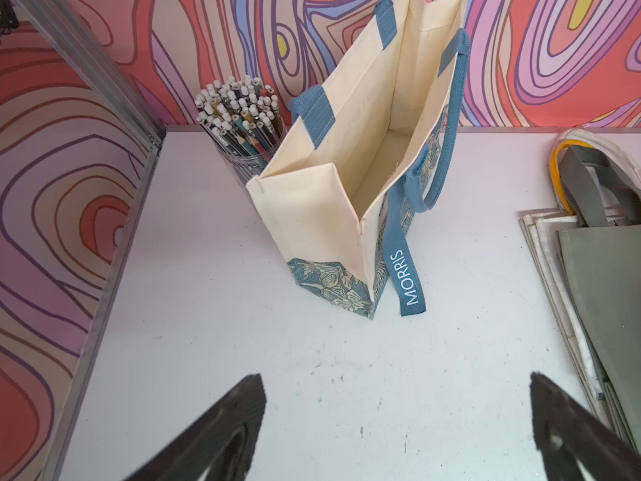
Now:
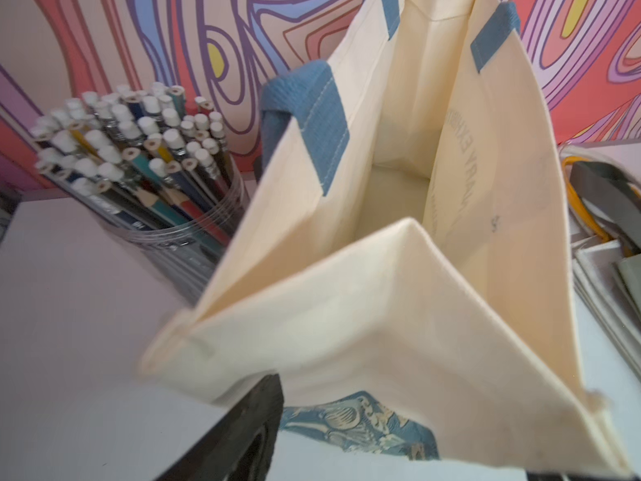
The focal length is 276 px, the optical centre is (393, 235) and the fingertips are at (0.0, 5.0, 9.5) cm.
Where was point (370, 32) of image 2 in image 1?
[362, 51]
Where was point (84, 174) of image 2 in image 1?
[216, 125]
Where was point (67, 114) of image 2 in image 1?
[208, 93]
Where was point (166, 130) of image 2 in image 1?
[250, 105]
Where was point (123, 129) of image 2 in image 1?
[232, 104]
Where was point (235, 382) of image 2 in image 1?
[267, 213]
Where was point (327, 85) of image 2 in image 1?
[320, 97]
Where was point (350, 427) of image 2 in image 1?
[333, 286]
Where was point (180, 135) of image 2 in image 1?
[256, 108]
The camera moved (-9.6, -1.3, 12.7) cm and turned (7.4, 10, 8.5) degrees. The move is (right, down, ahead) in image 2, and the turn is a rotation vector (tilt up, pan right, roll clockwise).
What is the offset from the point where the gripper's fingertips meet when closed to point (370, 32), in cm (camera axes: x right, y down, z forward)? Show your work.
In image 1: (362, 51)
Lens distortion: small
With the camera's turn undone = (362, 51) rotated by (-7.4, -10, -8.5) degrees = (292, 102)
Disparity in x = 292 - 370 = -78 px
Pixels from centre = 292 - 393 = -101 px
Depth = (focal length × move right - pixels from centre × move ahead) / disparity = (276 × (-9.6) - (-101) × 12.7) / (-78) = (-2649.6 - (-1282.7)) / (-78) = -1366.9 / (-78) = 17.5 cm
Right of the camera ≈ -1.5 cm
Down from the camera ≈ -12.1 cm
From the fingertips = (right, down, depth) - fingertips = (-1.5, -12.1, 17.5) - (0.0, 5.0, 9.5) = (-1.5, -17.1, 8.0) cm
Between the fingers? no
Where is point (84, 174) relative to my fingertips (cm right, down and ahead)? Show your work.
In image 1: (216, 125)
Lens distortion: small
With the camera's turn undone = (216, 125) rotated by (-7.4, -10, -8.5) degrees = (134, 185)
Disparity in x = 134 - 84 = 50 px
Pixels from centre = 134 - 393 = -259 px
Depth = (focal length × move right - pixels from centre × move ahead) / disparity = (276 × (-9.6) - (-259) × 12.7) / 50 = (-2649.6 - (-3289.3)) / 50 = 639.7 / 50 = 12.8 cm
Right of the camera = (x - centre x) × depth / focal length = (84 - 393) × 12.8 / 276 = -14.3 cm
Down from the camera = (y - centre y) × depth / focal length = (174 - 235) × 12.8 / 276 = -2.8 cm
From the fingertips = (right, down, depth) - fingertips = (-14.3, -2.8, 12.8) - (0.0, 5.0, 9.5) = (-14.3, -7.8, 3.3) cm
Between the fingers? no
